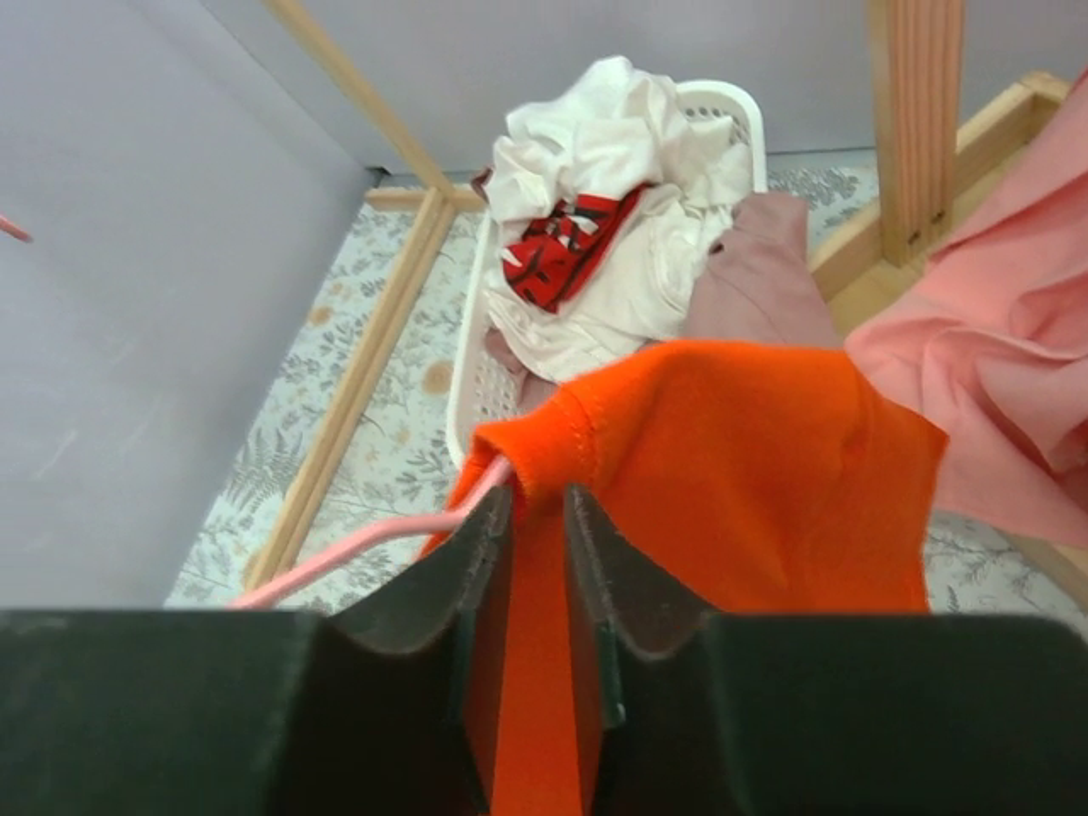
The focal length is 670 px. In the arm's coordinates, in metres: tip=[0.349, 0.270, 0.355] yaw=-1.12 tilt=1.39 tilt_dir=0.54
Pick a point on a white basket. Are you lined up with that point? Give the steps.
White basket: pixel (485, 390)
Going straight down, the gripper lands at: (538, 501)
Gap right in the picture ≈ -0.193 m
Gap up in the picture ≈ 0.226 m
Picture right, in the arm's axes = (cos(yaw), sin(yaw)) = (cos(-1.12), sin(-1.12)) = (0.436, -0.900)
Picture up, in the arm's axes = (-sin(yaw), cos(yaw)) = (0.900, 0.436)
Move = gap right × picture right + gap up × picture up = -0.193 × (0.436, -0.900) + 0.226 × (0.900, 0.436) = (0.119, 0.272) m
Target = tip + move = (0.349, 0.270) + (0.119, 0.272) = (0.468, 0.542) m
Length of the move = √(0.119² + 0.272²) = 0.297 m
Lined up (within 0.02 m)? 0.297 ≥ 0.02, so no
